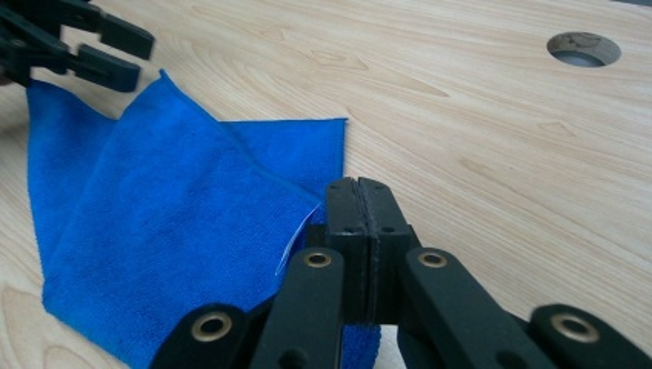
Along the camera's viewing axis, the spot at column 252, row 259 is 19cm out.
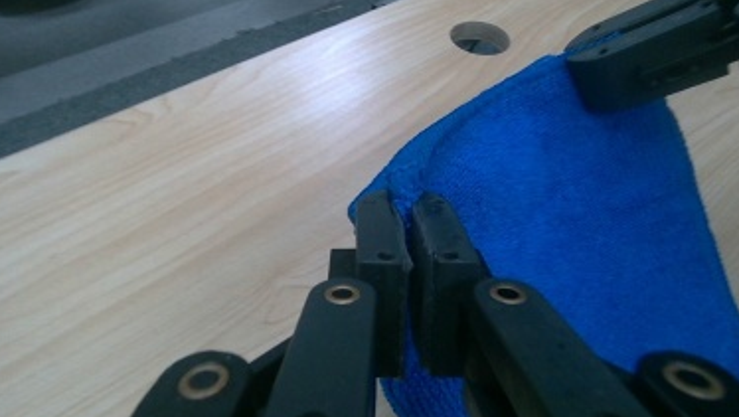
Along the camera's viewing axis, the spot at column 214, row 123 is 28cm out.
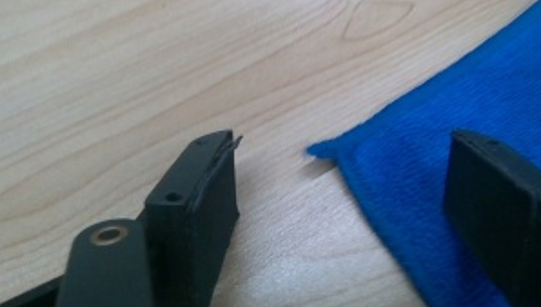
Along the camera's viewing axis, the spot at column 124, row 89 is 13cm out.
